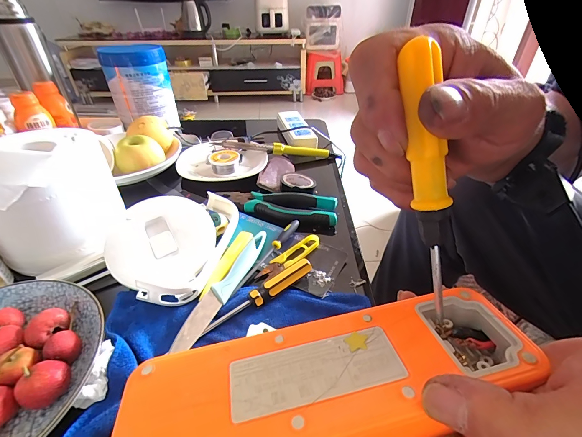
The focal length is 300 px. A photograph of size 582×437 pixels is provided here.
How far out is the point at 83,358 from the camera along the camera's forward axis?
10.02 inches

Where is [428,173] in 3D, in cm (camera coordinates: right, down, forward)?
(6.3, -2.1, 13.6)

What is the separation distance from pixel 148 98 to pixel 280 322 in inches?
22.01

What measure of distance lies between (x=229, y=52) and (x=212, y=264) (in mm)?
2053

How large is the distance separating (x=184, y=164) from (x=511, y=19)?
2.240 metres

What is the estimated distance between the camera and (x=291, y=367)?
0.141m

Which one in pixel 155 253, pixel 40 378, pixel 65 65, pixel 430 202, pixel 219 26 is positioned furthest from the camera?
pixel 219 26

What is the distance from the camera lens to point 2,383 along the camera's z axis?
226mm

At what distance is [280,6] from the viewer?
199.8 centimetres

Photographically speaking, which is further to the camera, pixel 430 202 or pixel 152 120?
pixel 152 120

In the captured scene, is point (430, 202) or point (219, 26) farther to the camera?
point (219, 26)

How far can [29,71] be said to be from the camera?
58.8 centimetres

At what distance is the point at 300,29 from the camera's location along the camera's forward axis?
2105 mm

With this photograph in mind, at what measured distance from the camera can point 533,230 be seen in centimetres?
31.5

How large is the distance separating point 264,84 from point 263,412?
2166 millimetres

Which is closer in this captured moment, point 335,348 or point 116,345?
point 335,348

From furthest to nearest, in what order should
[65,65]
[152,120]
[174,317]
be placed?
[65,65] > [152,120] > [174,317]

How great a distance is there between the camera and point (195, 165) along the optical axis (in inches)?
21.62

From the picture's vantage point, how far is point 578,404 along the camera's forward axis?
10.0 centimetres

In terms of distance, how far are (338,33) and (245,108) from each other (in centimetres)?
86.7

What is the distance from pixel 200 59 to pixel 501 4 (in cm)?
188.7

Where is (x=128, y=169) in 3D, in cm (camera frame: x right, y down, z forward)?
(-26.6, -8.0, 48.8)

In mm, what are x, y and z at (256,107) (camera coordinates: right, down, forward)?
(-255, -812, 2184)
